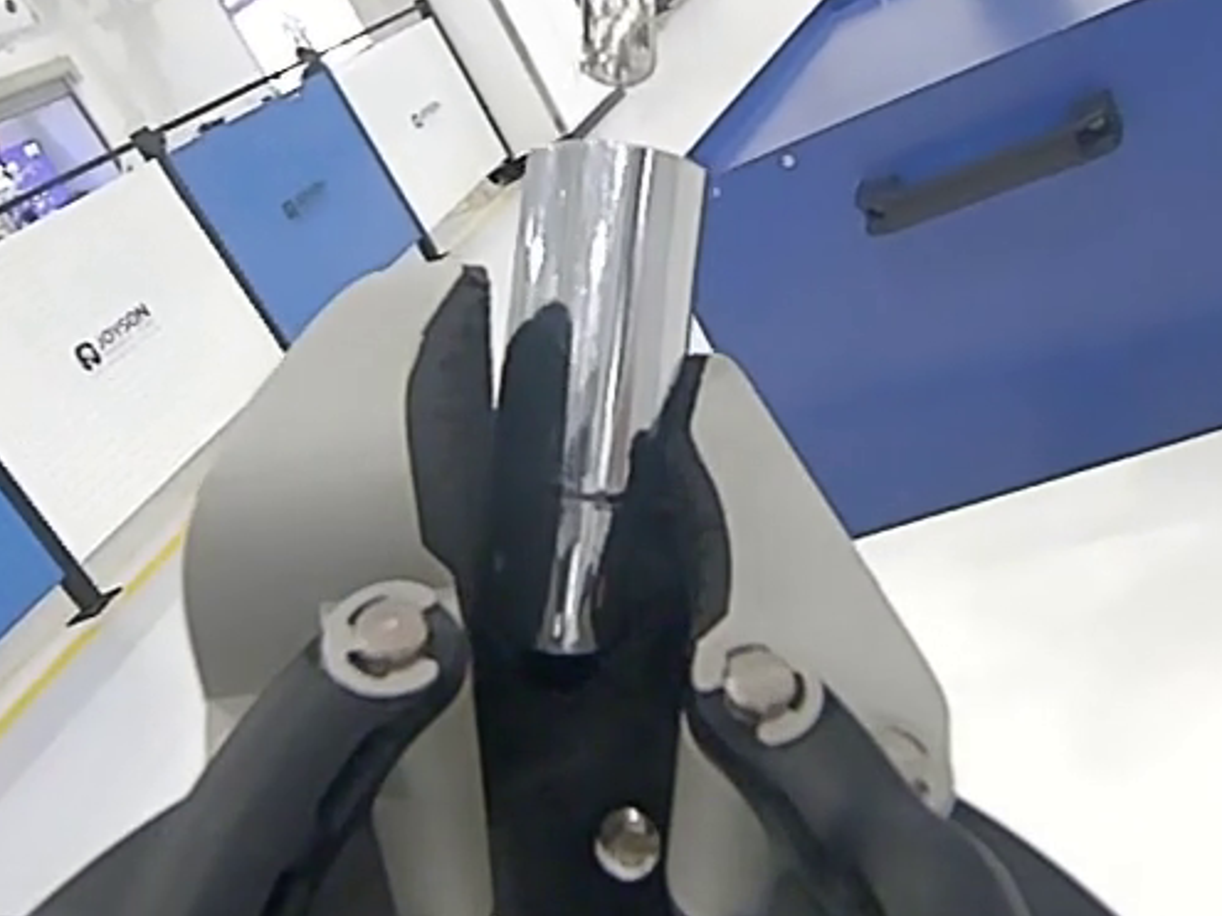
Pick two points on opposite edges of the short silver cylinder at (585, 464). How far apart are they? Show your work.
Physical size ≈ 5.1 cm
Endpoints: (566, 651), (618, 143)
Size in pixels = √((618 - 566)² + (651 - 143)²) = 511 px
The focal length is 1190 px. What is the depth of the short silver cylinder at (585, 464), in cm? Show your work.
Depth = focal length · physical size / size in pixels = 1190 · 5.1 / 511 = 11.9 cm
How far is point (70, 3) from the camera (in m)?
6.38
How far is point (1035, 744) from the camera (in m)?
0.49
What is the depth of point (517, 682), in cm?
11.2
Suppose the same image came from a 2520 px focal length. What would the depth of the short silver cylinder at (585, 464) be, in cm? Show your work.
Depth = focal length · physical size / size in pixels = 2520 · 5.1 / 511 = 25.2 cm
